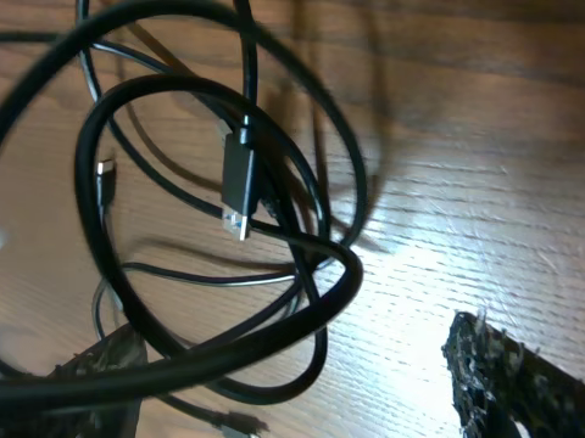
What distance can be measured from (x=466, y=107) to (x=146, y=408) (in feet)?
0.90

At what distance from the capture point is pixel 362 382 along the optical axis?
0.576ft

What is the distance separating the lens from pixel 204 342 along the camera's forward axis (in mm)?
218

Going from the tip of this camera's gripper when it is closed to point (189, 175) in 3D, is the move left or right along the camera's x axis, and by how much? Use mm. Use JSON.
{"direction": "left", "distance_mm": 45}

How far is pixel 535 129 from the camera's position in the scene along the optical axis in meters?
0.11

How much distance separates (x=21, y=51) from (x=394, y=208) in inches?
8.17

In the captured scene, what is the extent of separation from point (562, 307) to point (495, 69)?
7.8 centimetres

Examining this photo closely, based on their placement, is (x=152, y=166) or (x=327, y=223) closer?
(x=327, y=223)

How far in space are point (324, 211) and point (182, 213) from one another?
7.7 cm

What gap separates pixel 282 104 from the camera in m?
0.15

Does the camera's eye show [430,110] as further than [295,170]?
No

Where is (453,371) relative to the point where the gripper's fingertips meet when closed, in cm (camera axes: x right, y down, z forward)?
(4.0, 0.2, 0.0)

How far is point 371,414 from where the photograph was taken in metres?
0.18

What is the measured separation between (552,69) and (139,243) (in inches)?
7.65

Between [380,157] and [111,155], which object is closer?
[380,157]

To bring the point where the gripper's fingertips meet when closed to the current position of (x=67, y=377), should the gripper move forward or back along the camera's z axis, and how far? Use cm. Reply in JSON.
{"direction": "back", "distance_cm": 2.9}

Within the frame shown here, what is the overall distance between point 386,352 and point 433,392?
0.02 metres

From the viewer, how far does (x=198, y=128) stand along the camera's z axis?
6.63 inches

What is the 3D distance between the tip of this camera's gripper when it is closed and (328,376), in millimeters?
99

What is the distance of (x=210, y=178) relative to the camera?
17.5cm

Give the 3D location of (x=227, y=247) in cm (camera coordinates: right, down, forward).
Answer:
(-3.0, 1.3, 18.4)

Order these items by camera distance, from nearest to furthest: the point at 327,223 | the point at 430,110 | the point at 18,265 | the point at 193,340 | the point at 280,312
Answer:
the point at 430,110 → the point at 327,223 → the point at 280,312 → the point at 193,340 → the point at 18,265

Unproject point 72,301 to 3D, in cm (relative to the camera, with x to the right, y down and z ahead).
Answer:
(-15.2, 5.7, 27.0)

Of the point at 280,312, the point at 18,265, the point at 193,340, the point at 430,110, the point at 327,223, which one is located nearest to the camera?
the point at 430,110

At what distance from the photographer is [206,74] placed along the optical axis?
0.514 feet

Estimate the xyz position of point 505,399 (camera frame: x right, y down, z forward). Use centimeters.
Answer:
(3.9, 3.3, 7.2)

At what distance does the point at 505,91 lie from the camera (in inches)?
4.46
